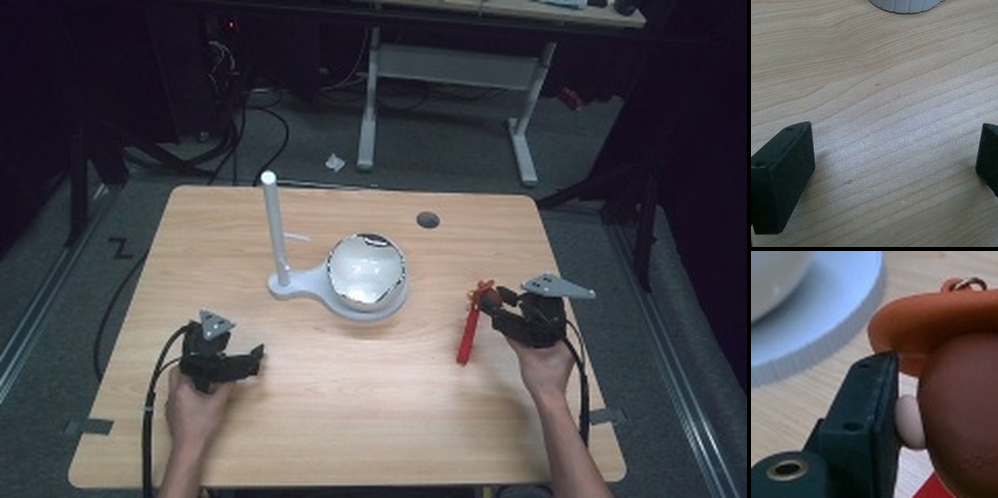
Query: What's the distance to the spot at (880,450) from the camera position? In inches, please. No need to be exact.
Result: 3 in
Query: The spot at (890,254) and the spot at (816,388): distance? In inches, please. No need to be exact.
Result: 5 in
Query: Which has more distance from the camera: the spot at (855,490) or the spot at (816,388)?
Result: The spot at (816,388)
